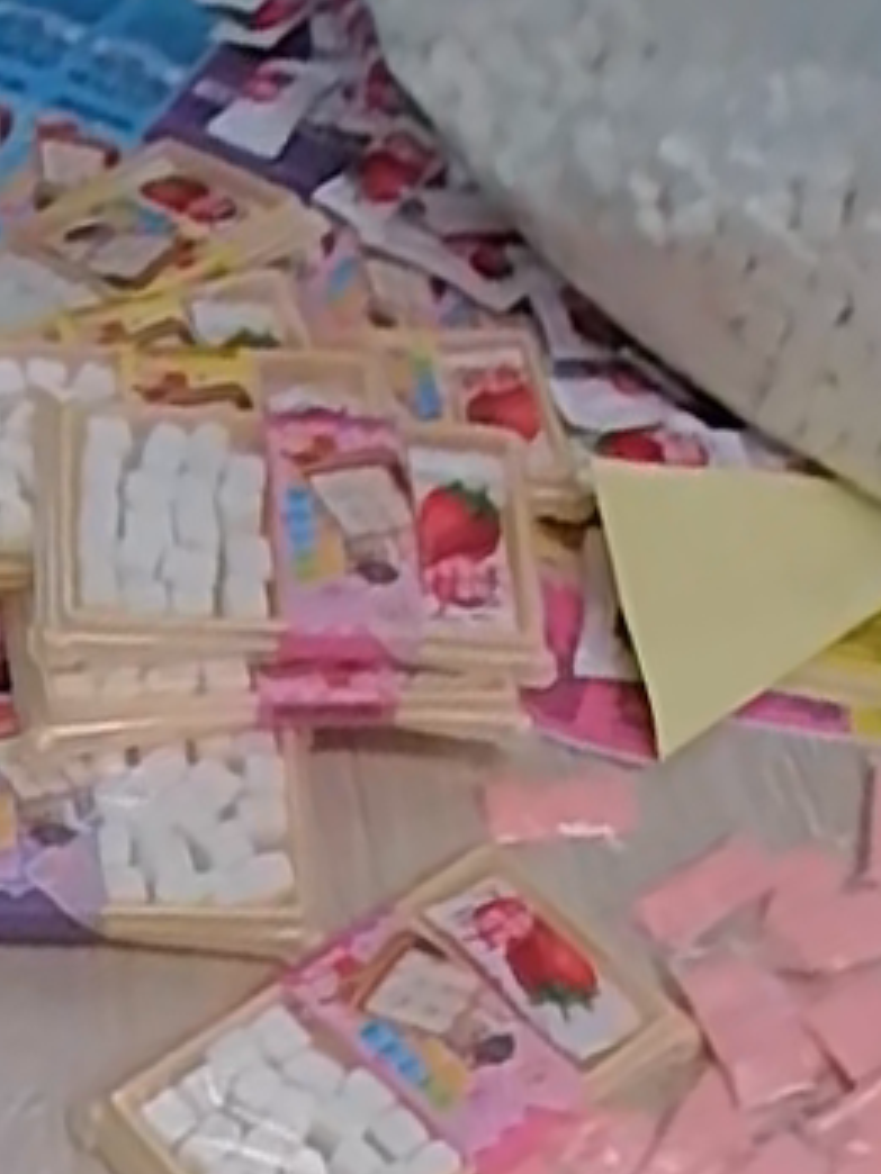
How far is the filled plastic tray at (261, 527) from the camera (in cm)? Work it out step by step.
Endpoints: (35, 517), (534, 552)
Real span ≈ 13.3 cm
Apparent span = √((534 − 35)² + (552 − 517)²) = 500 px
Focal length ≈ 1980 px
Distance from the camera = focal length × real span ÷ apparent span = 1980 × 13.3 ÷ 500 = 52.7 cm
